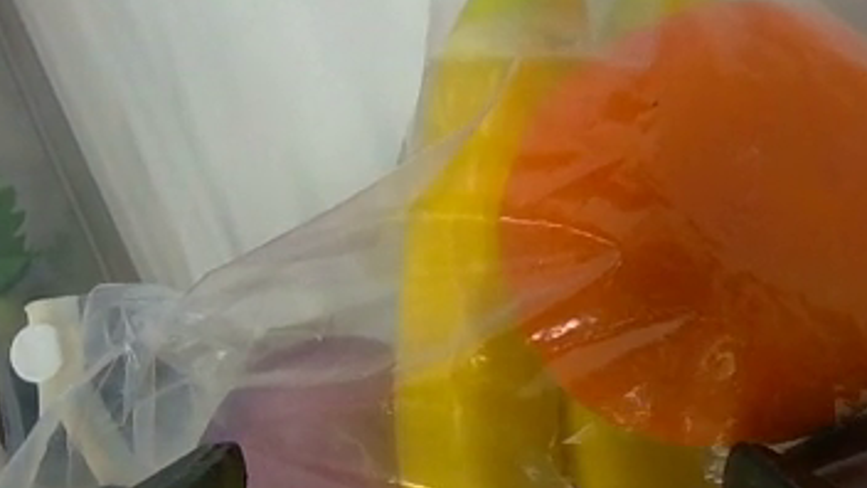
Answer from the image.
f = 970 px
Query: If a spotlight crossed the photo starting at the right edge, would it light the orange at pixel x=732, y=218 after or before lighting the centre?
Result: before
Query: A stop to keep the orange at pixel x=732, y=218 from being dragged toward the gripper should go on which side of the orange at pixel x=732, y=218, right or left, in the camera's view?
Result: left
Query: If the two vertical halves of the frame changed places, would the part of the bag at pixel x=676, y=227 be found to the right of the centre line?
Result: no
